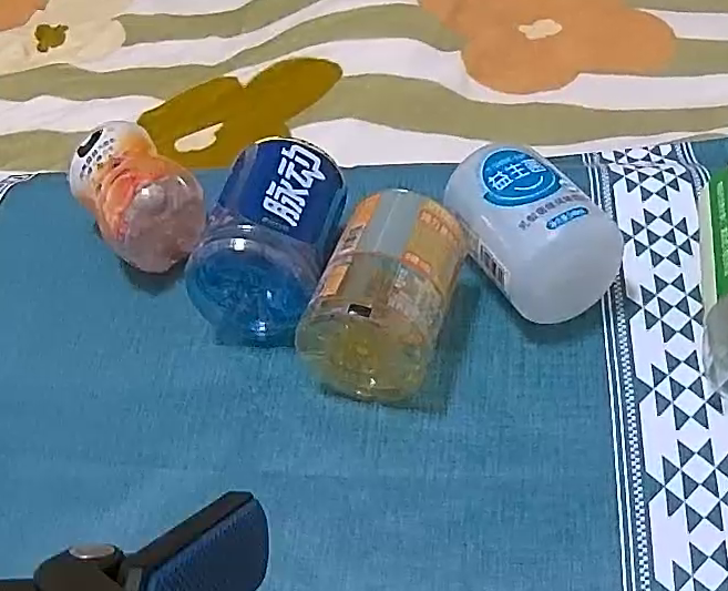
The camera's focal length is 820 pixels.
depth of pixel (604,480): 32.7 centimetres
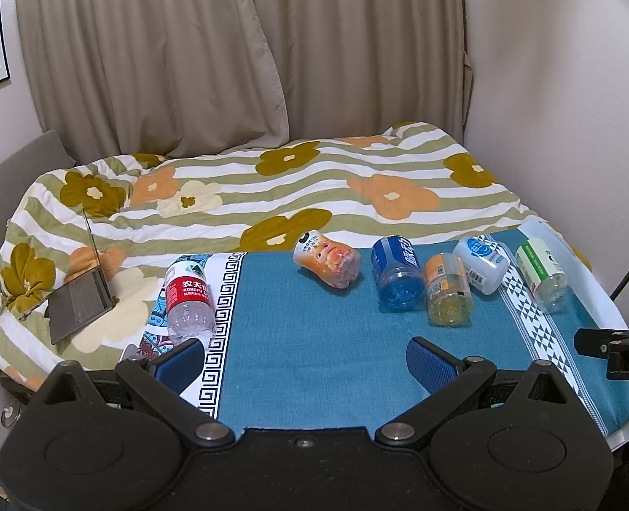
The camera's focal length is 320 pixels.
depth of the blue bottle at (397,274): 37.6 centimetres
